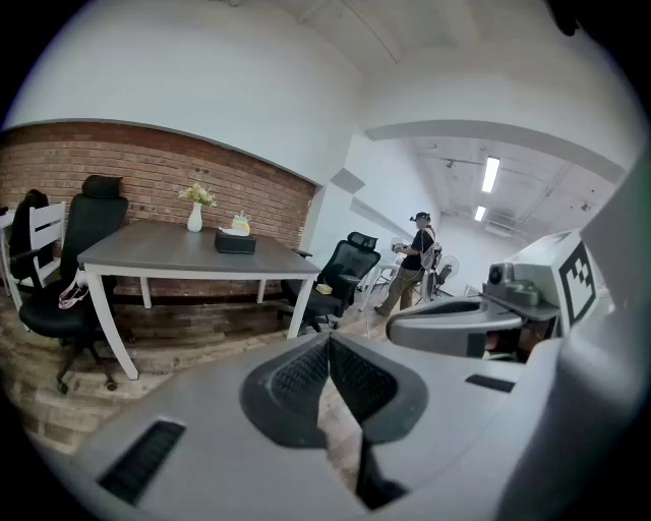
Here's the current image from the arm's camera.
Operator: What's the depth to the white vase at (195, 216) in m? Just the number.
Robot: 0.84
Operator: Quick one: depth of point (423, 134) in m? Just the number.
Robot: 1.01
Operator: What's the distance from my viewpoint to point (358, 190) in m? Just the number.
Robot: 1.85
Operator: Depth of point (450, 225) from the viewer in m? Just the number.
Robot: 4.61
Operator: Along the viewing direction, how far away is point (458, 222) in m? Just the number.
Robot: 4.39
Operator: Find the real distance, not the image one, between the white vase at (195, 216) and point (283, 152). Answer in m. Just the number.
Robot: 0.86
